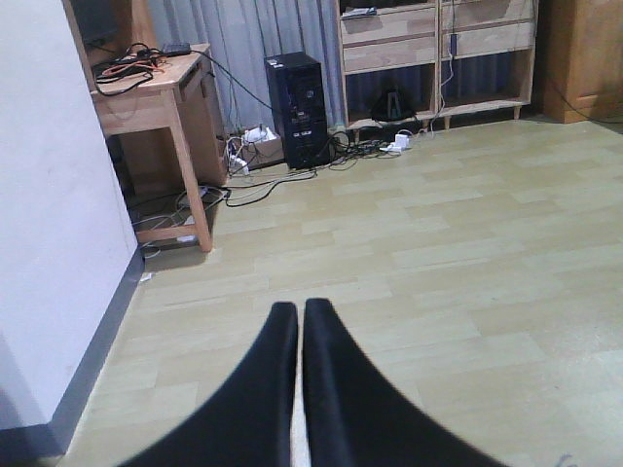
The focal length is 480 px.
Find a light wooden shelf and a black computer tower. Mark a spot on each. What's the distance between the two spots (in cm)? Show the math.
Light wooden shelf: at (438, 48), depth ≈ 288.6 cm
Black computer tower: at (297, 108), depth ≈ 267.8 cm
Gap across the image ≈ 93.3 cm
Depth gap = 288.6 − 267.8 = 20.8 cm
Distance = √(gap across the image² + depth gap²) = √(93.3² + 20.8²) = 95.6 cm
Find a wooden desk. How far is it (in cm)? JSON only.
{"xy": [147, 97], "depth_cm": 179.2}
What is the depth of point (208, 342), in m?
1.54
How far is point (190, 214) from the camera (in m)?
2.50
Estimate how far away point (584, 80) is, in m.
2.85
